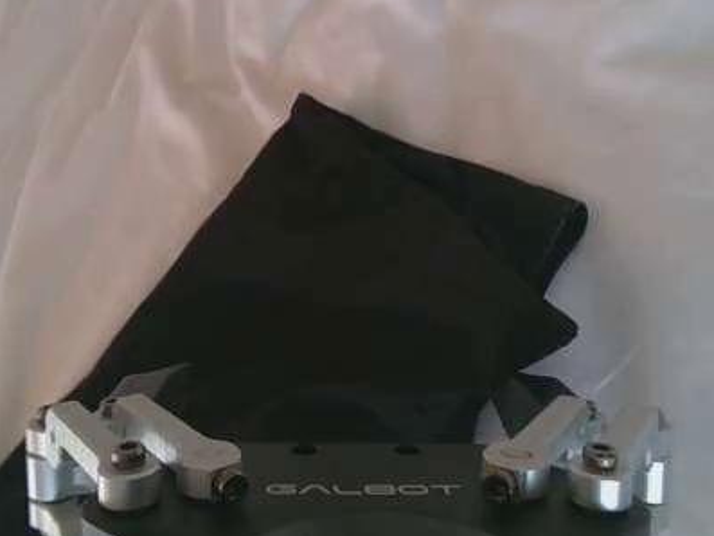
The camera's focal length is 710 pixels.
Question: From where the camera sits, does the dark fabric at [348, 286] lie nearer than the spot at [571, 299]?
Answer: No

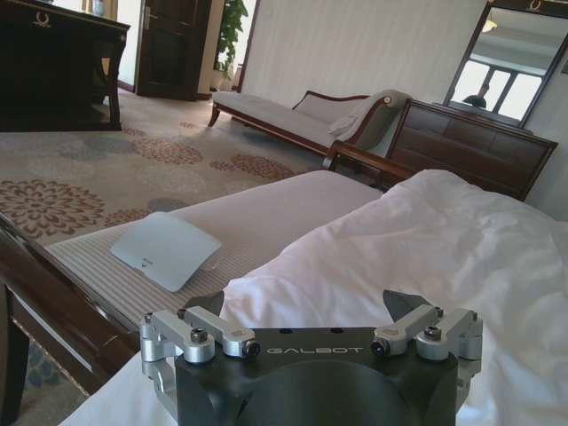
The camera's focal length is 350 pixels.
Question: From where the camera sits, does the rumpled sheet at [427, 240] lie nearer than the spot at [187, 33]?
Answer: Yes

